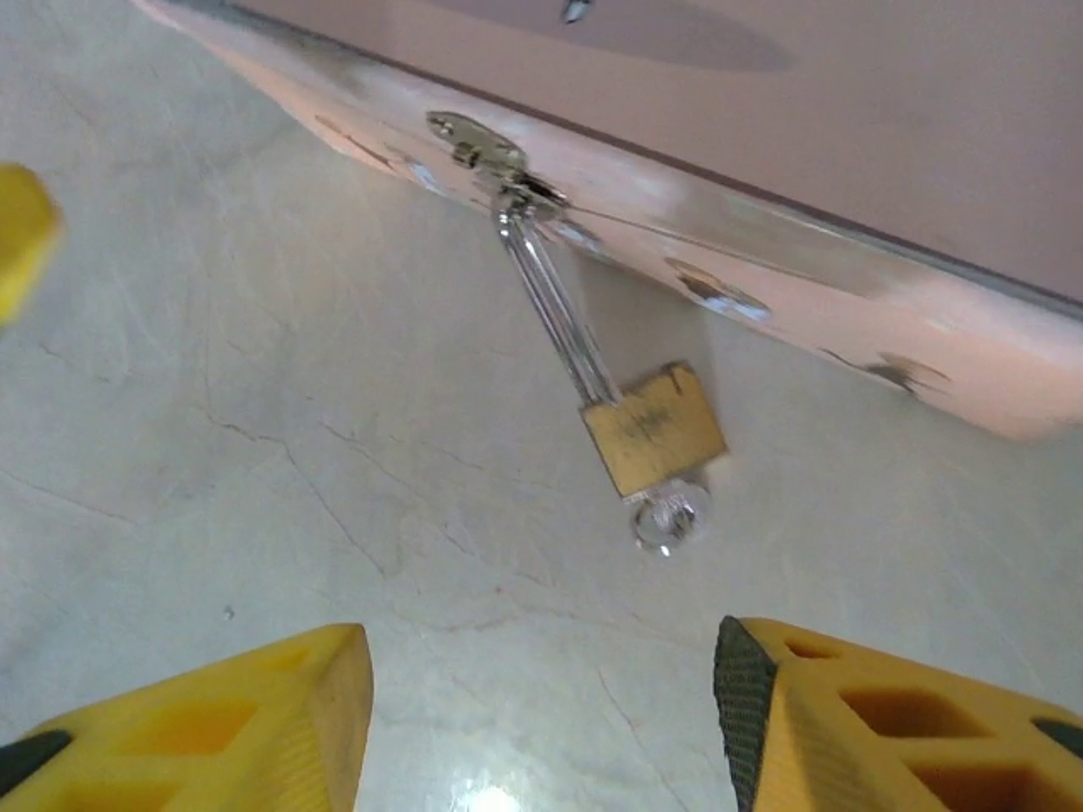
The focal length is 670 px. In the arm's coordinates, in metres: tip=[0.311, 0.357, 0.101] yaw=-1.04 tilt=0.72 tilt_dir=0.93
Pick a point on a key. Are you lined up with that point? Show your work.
Key: at (665, 513)
Spot straight below the gripper: (652, 603)
Error right in the picture ~ 0.006 m
Error up in the picture ~ 0.023 m
Picture right, in the arm's axes = (cos(yaw), sin(yaw)) = (cos(-1.04), sin(-1.04)) = (0.506, -0.862)
Picture up, in the arm's axes = (-sin(yaw), cos(yaw)) = (0.862, 0.506)
Move = error right * picture right + error up * picture up = 0.006 * (0.506, -0.862) + 0.023 * (0.862, 0.506) = (0.023, 0.006) m
Target = tip + move = (0.311, 0.357) + (0.023, 0.006) = (0.334, 0.363) m
Length of the move = sqrt(0.023**2 + 0.006**2) = 0.024 m
Lined up (within 0.02 m)? 0.024 >= 0.02, so no
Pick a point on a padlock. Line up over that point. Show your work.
Padlock: at (652, 432)
Spot straight below the gripper: (652, 603)
Error right in the picture ~ 0.005 m
Error up in the picture ~ 0.042 m
Picture right, in the arm's axes = (cos(yaw), sin(yaw)) = (cos(-1.04), sin(-1.04)) = (0.506, -0.862)
Picture up, in the arm's axes = (-sin(yaw), cos(yaw)) = (0.862, 0.506)
Move = error right * picture right + error up * picture up = 0.005 * (0.506, -0.862) + 0.042 * (0.862, 0.506) = (0.039, 0.017) m
Target = tip + move = (0.311, 0.357) + (0.039, 0.017) = (0.350, 0.374) m
Length of the move = sqrt(0.039**2 + 0.017**2) = 0.043 m
Lined up before moving (within 0.02 m)? 0.043 >= 0.02, so no
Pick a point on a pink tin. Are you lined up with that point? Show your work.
Pink tin: at (813, 102)
Spot straight below the gripper: (652, 603)
Error right in the picture ~ 0.042 m
Error up in the picture ~ 0.077 m
Picture right, in the arm's axes = (cos(yaw), sin(yaw)) = (cos(-1.04), sin(-1.04)) = (0.506, -0.862)
Picture up, in the arm's axes = (-sin(yaw), cos(yaw)) = (0.862, 0.506)
Move = error right * picture right + error up * picture up = 0.042 * (0.506, -0.862) + 0.077 * (0.862, 0.506) = (0.088, 0.003) m
Target = tip + move = (0.311, 0.357) + (0.088, 0.003) = (0.399, 0.360) m
Length of the move = sqrt(0.088**2 + 0.003**2) = 0.088 m
Lined up (within 0.02 m)? 0.088 >= 0.02, so no
